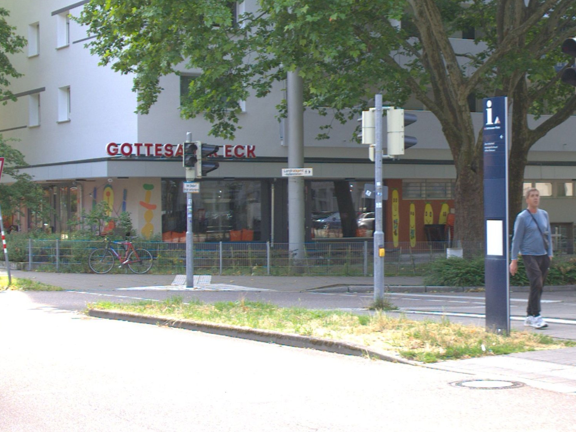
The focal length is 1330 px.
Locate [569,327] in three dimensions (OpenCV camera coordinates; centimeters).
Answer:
(367, 144, 1728)

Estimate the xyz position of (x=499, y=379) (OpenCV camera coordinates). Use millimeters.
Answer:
(2032, 1567, 12745)

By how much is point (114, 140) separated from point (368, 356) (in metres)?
32.8

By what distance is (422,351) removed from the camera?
14.4 m

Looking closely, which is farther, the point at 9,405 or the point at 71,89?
the point at 71,89

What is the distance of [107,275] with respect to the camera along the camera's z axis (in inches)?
1306

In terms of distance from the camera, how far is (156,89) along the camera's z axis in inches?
1506

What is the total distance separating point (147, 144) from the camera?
137ft

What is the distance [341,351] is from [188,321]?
4.14 m

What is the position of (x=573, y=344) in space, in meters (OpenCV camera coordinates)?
(3.29, 1.48, 15.31)

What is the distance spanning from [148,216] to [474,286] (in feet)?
58.1

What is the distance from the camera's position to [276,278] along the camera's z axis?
106 feet

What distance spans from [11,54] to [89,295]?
24.8 metres

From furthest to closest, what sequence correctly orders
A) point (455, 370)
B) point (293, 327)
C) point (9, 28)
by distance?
point (9, 28)
point (293, 327)
point (455, 370)

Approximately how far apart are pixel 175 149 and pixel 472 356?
31.0m

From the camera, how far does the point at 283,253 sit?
39746 millimetres

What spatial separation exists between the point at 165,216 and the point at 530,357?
3061 cm

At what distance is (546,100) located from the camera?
48.6 m

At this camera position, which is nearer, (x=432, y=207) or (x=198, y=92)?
(x=198, y=92)

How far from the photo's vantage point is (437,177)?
4987cm

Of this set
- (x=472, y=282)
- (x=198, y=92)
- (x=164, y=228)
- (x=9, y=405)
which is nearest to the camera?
(x=9, y=405)

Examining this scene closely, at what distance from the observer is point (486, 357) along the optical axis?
14106 mm
